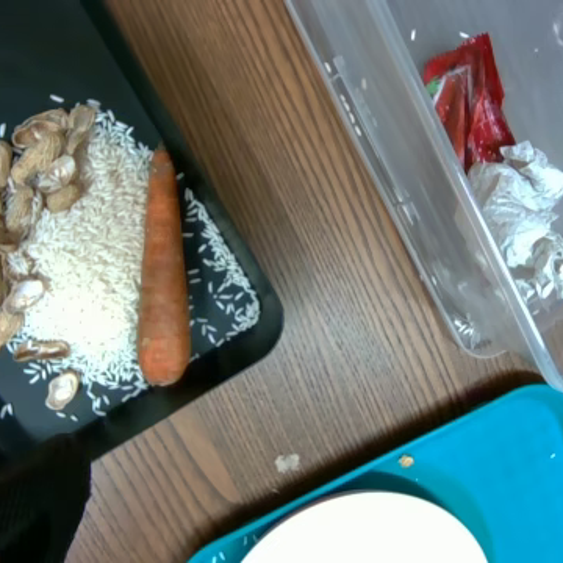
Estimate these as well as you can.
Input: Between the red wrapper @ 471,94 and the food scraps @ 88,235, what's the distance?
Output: 8.9 inches
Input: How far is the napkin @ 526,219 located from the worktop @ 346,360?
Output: 5.4 inches
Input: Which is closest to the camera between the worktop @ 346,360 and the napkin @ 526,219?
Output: The napkin
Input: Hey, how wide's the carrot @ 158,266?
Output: 0.9 inches
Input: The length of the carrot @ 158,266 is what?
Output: 5.0 inches
